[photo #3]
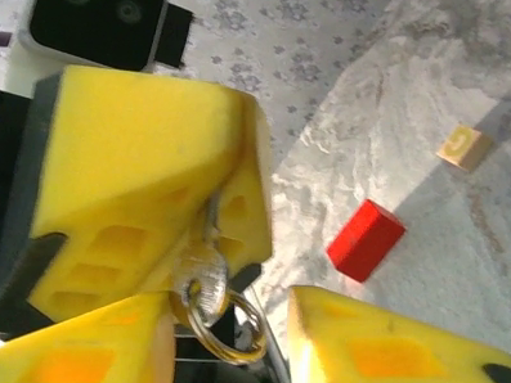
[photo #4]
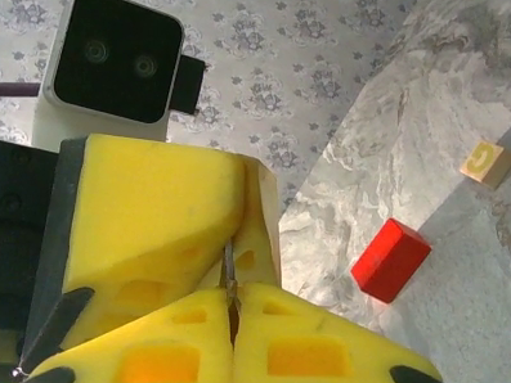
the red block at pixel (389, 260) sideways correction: 13 centimeters right.
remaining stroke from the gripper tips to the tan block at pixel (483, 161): 26 centimeters.
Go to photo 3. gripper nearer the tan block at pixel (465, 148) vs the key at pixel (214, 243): The key.
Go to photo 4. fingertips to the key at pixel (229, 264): 1 centimeter.
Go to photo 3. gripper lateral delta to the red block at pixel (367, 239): 11 centimeters right.
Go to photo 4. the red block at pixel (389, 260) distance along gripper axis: 24 centimeters.
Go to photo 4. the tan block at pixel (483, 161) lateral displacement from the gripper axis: 19 centimeters right.
